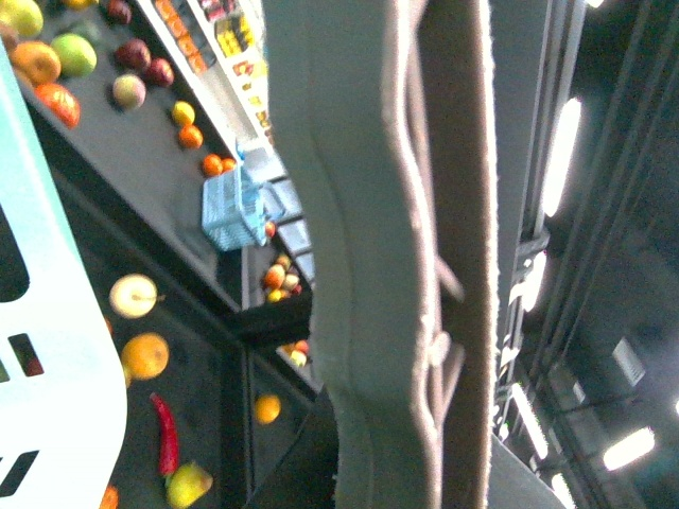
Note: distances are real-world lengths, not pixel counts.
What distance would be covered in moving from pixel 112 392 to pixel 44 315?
0.173 feet

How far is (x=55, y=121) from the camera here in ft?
2.345

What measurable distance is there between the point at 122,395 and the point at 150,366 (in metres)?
0.597

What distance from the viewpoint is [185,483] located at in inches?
30.90

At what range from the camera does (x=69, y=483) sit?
212mm

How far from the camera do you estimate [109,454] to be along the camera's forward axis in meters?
0.222

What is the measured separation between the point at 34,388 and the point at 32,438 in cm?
2.5

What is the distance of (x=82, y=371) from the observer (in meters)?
0.215

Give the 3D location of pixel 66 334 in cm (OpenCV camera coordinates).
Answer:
(-13.7, 3.8, 21.0)

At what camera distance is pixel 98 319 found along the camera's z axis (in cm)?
22.0

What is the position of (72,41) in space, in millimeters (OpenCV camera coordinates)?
(-543, -442, 854)

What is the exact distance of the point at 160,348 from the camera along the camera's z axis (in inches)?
31.39

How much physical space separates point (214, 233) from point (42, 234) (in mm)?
1208

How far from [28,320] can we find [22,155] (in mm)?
80

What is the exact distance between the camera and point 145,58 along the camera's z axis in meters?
1.149

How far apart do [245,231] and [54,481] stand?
3.978 ft

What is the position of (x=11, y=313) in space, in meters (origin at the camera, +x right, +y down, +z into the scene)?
(-0.159, 0.026, 0.203)

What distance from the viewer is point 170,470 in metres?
0.790
